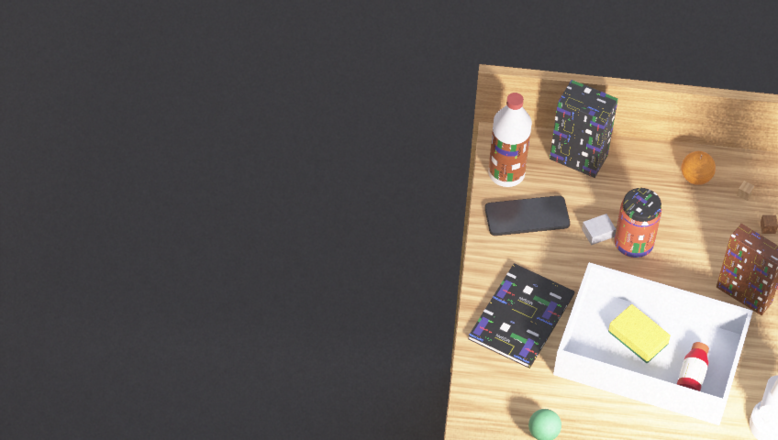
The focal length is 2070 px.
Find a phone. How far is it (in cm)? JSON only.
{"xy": [527, 215], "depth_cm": 383.0}
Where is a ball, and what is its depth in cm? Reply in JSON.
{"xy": [545, 424], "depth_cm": 352.2}
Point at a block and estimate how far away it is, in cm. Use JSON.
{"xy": [769, 224], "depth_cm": 381.1}
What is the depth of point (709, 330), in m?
3.700
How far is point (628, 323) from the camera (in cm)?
366.9
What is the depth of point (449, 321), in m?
4.805
